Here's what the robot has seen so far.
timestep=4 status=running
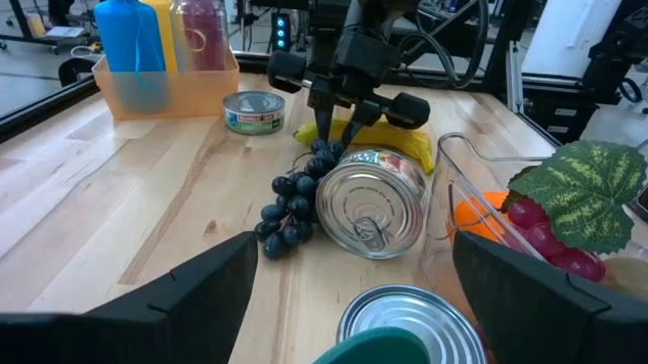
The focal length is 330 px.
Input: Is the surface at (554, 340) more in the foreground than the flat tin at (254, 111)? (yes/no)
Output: Yes
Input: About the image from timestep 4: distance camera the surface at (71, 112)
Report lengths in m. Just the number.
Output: 0.475
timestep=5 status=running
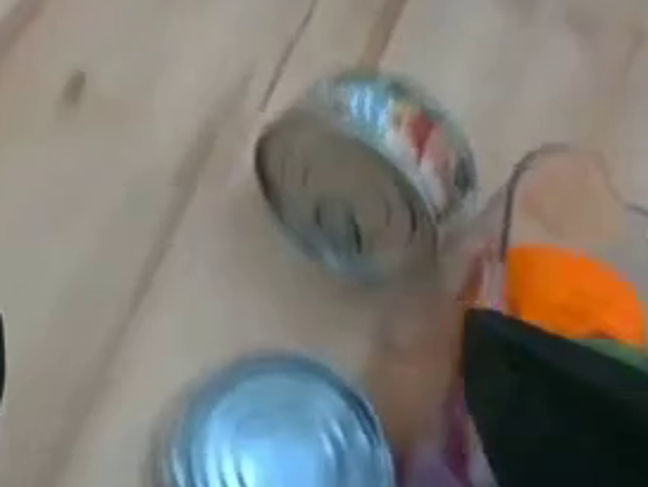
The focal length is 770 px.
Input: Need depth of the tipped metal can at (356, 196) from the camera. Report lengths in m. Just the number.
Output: 0.308
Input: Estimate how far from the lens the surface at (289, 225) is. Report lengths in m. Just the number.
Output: 0.340
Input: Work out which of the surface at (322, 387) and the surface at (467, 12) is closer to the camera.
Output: surface at (322, 387)
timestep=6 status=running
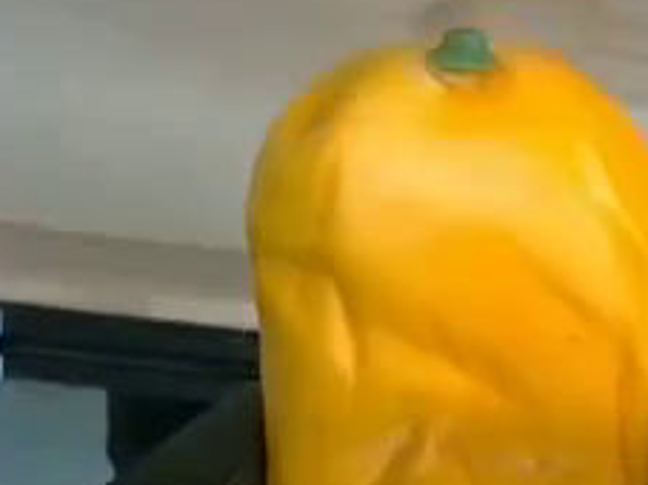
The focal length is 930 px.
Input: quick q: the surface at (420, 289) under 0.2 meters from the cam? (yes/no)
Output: Yes
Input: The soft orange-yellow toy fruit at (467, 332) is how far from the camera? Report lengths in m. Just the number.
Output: 0.081
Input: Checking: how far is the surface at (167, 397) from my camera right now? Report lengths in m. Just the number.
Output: 0.216
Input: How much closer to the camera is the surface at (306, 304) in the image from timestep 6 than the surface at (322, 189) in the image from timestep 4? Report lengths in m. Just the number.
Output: 0.173
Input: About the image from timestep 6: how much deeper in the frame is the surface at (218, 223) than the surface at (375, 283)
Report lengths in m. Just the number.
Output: 0.114
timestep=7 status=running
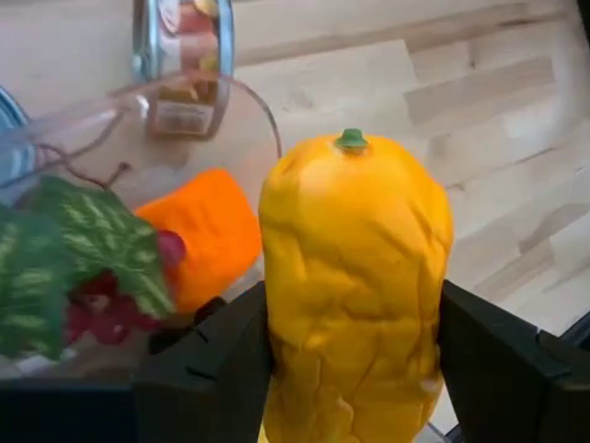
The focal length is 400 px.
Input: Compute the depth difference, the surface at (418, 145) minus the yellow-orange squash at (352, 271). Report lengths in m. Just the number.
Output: 0.246
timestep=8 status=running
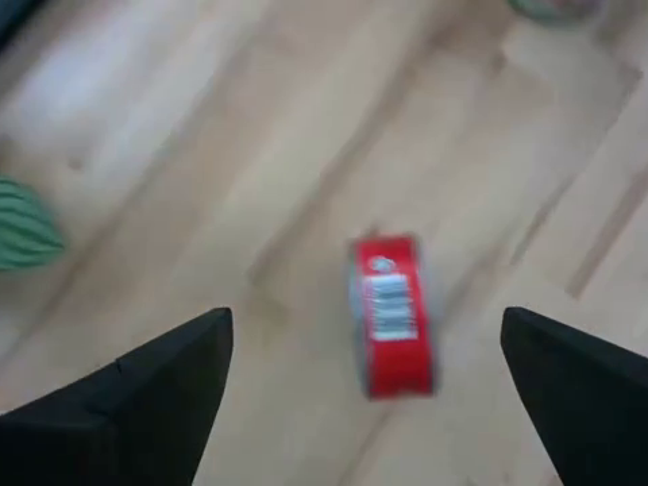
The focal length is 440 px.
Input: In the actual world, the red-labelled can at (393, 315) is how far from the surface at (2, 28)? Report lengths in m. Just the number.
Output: 0.320
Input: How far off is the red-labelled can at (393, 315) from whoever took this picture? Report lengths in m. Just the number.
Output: 0.189
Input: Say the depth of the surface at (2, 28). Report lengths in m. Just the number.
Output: 0.295
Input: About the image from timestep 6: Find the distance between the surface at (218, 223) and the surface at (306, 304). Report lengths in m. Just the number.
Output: 0.113
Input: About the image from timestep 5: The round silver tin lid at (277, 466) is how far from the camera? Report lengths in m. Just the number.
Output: 0.284
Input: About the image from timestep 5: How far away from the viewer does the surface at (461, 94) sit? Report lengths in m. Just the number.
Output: 0.421
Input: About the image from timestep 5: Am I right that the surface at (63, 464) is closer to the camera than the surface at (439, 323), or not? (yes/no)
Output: Yes
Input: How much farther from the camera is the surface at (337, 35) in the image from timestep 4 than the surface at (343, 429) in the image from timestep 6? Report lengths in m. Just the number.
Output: 0.566
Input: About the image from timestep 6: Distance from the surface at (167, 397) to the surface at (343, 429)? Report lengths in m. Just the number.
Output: 0.138
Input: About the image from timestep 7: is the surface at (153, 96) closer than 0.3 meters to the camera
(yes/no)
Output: Yes
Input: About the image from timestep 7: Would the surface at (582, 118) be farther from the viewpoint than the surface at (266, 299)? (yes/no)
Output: Yes
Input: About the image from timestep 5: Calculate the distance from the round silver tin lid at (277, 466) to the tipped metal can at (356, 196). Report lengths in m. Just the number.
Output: 0.105
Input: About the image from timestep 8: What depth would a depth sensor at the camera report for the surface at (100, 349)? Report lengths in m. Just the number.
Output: 0.275
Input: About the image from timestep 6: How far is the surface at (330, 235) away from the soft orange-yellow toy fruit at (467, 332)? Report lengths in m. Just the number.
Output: 0.015
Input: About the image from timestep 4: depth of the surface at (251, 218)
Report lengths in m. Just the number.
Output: 0.307
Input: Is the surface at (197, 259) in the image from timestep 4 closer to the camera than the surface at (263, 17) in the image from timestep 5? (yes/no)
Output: Yes
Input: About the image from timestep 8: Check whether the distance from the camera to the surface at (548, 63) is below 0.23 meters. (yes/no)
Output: No
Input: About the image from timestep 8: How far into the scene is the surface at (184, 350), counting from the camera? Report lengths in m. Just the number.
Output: 0.080
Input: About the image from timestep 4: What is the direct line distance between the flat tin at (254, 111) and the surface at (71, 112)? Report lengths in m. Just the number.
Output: 0.271
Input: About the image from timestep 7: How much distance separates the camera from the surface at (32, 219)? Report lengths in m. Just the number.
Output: 0.123
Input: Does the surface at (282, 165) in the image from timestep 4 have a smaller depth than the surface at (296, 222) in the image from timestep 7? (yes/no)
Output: No
